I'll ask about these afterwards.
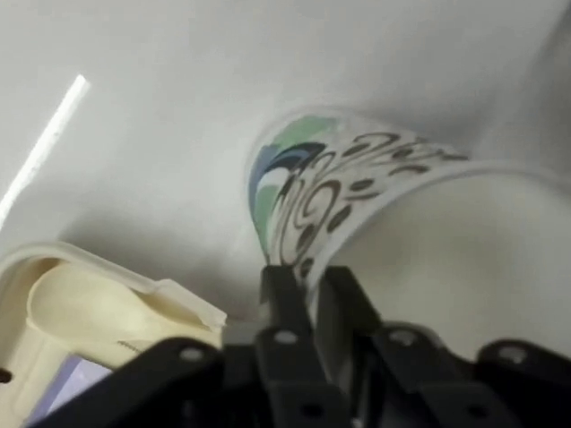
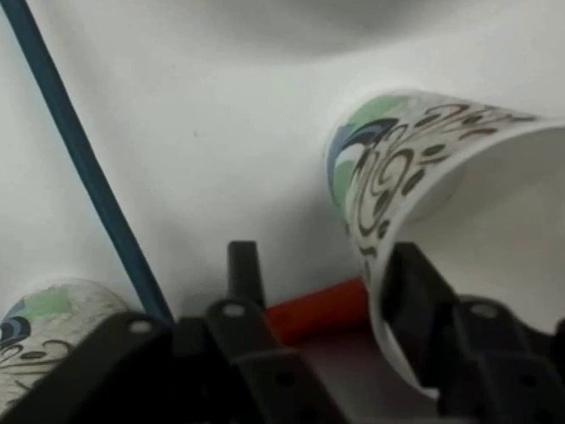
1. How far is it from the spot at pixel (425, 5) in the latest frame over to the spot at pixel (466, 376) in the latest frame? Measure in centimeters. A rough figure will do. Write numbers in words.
Eighteen centimetres
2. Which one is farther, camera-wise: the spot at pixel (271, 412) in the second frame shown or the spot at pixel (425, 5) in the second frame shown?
The spot at pixel (425, 5) in the second frame shown
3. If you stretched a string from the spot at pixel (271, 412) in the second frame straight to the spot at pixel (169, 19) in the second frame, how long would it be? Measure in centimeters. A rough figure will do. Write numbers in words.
Nineteen centimetres
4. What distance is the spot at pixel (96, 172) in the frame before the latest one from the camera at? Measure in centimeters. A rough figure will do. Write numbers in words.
Twenty-five centimetres
